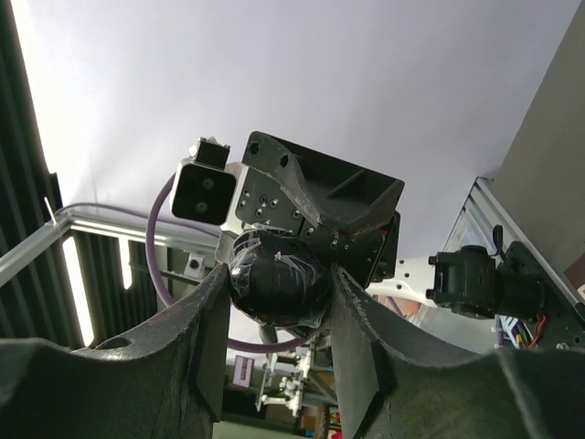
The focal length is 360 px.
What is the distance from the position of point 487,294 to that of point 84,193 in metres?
0.86

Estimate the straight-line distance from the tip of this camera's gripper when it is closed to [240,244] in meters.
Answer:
0.02

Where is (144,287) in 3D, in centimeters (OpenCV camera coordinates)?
(-143.7, 63.5, 347.7)

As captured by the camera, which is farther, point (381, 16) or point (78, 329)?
point (78, 329)

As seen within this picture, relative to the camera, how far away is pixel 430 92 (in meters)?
0.65

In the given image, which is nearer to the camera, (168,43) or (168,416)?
(168,416)

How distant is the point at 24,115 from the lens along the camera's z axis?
1.90 m

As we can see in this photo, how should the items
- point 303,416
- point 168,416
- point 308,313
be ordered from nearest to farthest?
1. point 168,416
2. point 308,313
3. point 303,416

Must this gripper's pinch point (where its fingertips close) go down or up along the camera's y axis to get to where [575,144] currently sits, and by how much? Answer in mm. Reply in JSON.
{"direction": "up", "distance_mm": 126}

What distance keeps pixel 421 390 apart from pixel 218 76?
0.71 meters

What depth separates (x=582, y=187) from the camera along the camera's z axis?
0.45m

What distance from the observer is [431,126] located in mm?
682

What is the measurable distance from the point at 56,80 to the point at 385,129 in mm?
662

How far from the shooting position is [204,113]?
28.17 inches

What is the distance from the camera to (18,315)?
2.33 m

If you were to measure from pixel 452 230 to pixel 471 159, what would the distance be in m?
0.17

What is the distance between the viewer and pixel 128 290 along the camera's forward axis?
10.852ft

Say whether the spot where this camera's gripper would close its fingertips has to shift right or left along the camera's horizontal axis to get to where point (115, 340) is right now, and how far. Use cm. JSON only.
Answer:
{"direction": "left", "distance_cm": 3.3}

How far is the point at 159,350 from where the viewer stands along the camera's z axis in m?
0.07

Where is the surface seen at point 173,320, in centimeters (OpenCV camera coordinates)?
(-2.9, 2.4, 8.7)

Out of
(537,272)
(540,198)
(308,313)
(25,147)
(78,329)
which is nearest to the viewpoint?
(308,313)

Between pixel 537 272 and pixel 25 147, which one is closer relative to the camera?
pixel 537 272

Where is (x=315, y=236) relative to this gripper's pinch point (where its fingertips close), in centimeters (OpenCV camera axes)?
(1.8, -1.2, 6.6)

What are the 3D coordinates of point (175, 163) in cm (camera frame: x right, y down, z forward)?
(-25.4, -12.9, 78.0)

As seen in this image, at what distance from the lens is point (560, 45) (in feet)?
1.80

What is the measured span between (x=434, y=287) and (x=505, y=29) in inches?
17.69

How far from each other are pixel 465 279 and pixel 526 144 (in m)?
0.29
